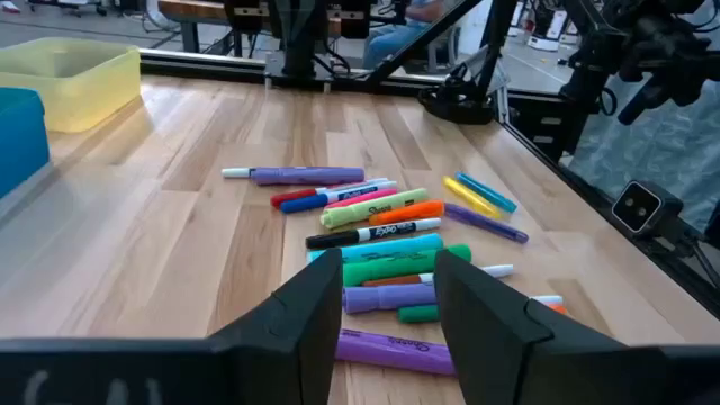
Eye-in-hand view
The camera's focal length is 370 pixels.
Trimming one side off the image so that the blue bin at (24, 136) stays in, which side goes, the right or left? right
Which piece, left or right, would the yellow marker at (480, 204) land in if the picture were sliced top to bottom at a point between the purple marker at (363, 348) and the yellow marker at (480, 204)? right
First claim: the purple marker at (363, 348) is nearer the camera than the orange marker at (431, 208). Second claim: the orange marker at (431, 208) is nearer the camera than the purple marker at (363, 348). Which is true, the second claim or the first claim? the first claim
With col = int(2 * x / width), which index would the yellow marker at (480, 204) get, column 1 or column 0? column 1
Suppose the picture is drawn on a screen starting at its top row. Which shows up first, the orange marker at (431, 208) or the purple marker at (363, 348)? the orange marker
